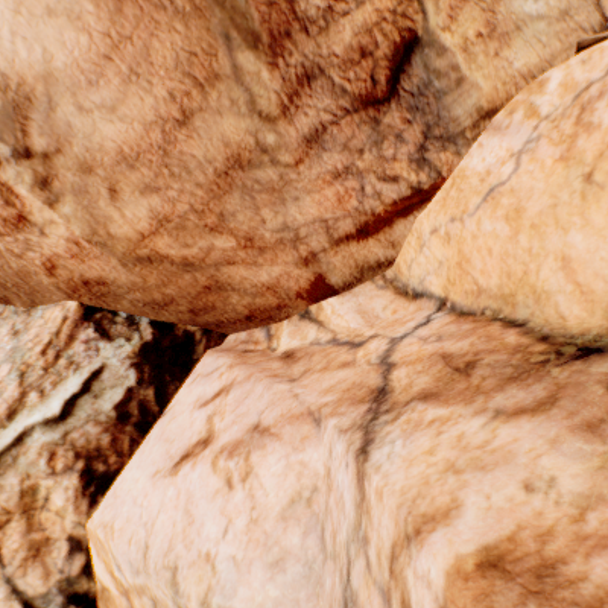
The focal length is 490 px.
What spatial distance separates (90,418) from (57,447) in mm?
510

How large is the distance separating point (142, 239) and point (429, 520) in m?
5.09

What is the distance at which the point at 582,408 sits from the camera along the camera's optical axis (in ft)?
9.79

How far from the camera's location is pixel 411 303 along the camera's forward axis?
6684 millimetres

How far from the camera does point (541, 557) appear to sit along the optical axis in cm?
215

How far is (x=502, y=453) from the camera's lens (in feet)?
9.79

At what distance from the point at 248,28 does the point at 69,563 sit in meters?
6.84

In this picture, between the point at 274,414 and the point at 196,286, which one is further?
the point at 196,286

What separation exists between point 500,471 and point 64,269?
20.4ft

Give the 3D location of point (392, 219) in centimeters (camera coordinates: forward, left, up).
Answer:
(663, -124, 114)

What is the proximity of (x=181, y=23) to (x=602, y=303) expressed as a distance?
4.88 metres

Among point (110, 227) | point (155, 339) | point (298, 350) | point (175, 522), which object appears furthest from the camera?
point (155, 339)

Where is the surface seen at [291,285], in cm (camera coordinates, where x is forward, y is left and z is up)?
(717, 16, 26)

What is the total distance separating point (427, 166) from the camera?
632cm

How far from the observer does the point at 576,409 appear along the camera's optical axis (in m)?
3.00

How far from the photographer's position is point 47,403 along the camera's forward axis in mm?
6823

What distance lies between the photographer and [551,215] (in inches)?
179

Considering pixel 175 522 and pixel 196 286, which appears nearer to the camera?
pixel 175 522

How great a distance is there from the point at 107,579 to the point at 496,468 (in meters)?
5.58

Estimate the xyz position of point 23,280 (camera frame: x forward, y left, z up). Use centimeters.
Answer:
(712, 379, 30)

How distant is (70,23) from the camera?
5.25 meters

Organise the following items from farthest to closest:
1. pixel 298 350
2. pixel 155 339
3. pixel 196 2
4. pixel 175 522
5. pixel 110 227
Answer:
pixel 155 339 → pixel 298 350 → pixel 110 227 → pixel 175 522 → pixel 196 2

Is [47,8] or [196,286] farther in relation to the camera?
[196,286]
